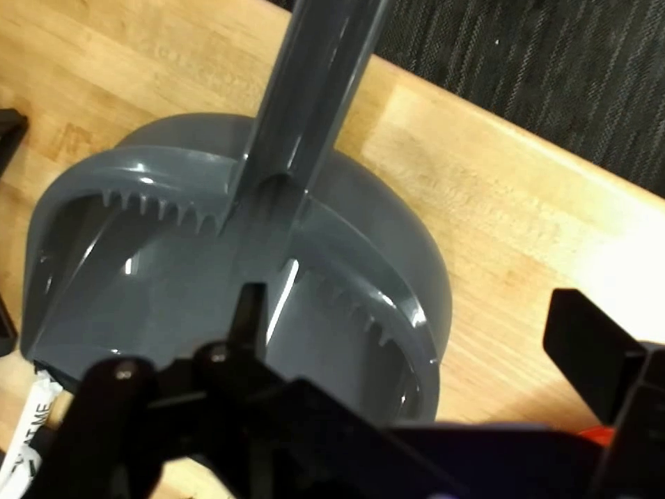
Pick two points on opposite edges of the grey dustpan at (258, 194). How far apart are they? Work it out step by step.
Real size ≈ 15.4 cm
Edges: (67, 171), (414, 214)
Size in the image = √((414 − 67)² + (214 − 171)²) = 350 px
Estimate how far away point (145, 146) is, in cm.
20.9
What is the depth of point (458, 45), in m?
1.149
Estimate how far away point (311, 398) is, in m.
0.092
